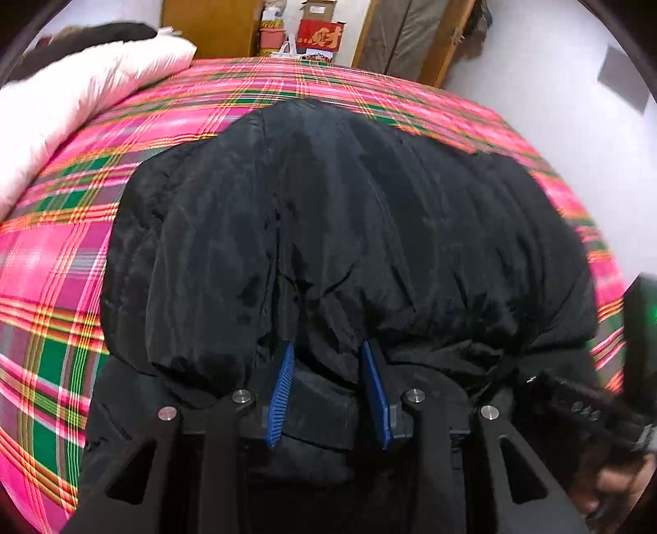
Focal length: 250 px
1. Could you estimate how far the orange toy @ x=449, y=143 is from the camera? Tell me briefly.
I can't see the orange toy here.
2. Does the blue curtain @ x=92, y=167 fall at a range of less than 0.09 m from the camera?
I can't see the blue curtain here.
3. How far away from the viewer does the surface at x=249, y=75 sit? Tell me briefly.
The camera sees the surface at x=249, y=75 at a depth of 0.505 m.
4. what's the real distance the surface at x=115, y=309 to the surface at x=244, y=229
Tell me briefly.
The surface at x=244, y=229 lies at a distance from the surface at x=115, y=309 of about 0.086 m.
